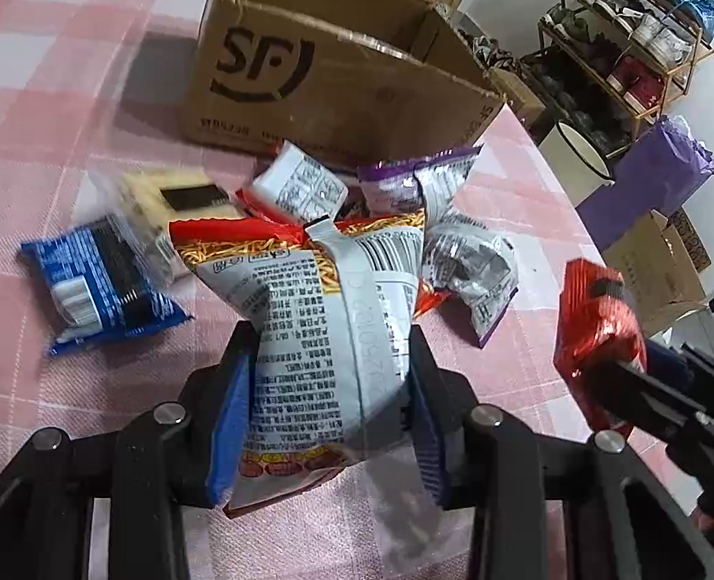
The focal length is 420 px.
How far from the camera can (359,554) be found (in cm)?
21.3

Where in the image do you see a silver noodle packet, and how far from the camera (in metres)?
(327, 336), 0.106 metres

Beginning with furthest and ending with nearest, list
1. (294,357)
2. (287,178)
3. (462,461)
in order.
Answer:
(287,178)
(294,357)
(462,461)

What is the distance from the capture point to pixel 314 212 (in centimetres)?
28.8

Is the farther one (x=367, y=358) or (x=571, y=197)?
(x=571, y=197)

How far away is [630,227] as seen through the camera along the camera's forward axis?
1565 mm

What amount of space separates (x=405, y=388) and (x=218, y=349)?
0.164 metres

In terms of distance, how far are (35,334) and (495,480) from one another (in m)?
0.236

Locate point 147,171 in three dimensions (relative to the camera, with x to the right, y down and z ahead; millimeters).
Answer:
(-153, -83, 272)

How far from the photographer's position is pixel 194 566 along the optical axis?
172 mm

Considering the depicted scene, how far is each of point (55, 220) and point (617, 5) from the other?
7.421 feet

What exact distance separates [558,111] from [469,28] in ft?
3.651

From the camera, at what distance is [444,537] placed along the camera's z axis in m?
0.239

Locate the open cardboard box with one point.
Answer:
[333, 85]

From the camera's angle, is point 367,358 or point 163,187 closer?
point 367,358

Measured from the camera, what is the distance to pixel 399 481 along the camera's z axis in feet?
0.815

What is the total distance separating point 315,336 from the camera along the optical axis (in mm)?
106

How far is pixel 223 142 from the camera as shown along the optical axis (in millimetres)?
315

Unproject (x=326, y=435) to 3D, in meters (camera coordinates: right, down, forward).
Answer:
(-0.007, 0.038, 0.104)
